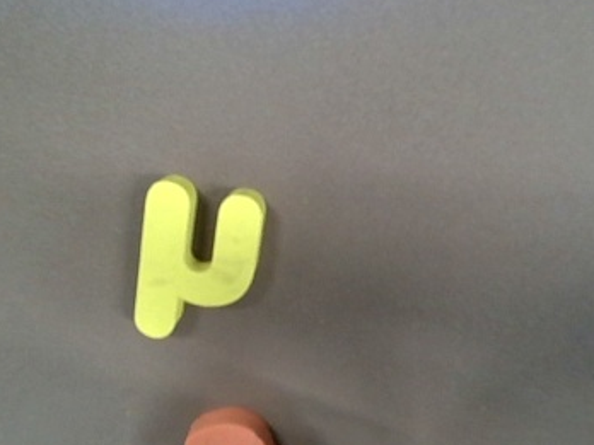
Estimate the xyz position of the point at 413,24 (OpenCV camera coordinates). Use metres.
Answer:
(0.022, -0.037, 0.128)

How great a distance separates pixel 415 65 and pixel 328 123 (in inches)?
0.79

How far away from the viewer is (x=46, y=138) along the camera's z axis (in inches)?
5.41

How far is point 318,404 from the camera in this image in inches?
5.81

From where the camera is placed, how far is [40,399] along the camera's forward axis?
5.95 inches

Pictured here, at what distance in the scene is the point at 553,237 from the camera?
0.136m

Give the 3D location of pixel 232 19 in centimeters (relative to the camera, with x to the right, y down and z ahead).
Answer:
(-1.2, -3.9, 13.0)

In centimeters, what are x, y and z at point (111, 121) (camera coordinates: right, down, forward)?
(-3.7, -2.0, 13.6)

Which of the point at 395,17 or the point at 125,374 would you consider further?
the point at 125,374

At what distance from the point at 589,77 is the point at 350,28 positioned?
4.7 centimetres

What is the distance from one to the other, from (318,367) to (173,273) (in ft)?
0.126

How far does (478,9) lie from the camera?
0.417 feet

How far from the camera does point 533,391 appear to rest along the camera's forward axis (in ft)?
0.471

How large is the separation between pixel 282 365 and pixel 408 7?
0.258 feet

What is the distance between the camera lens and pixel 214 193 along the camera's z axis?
138 millimetres

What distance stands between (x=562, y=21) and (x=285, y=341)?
8.5 centimetres

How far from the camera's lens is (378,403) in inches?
5.77

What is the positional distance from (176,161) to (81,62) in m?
0.026

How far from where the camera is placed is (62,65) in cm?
13.4
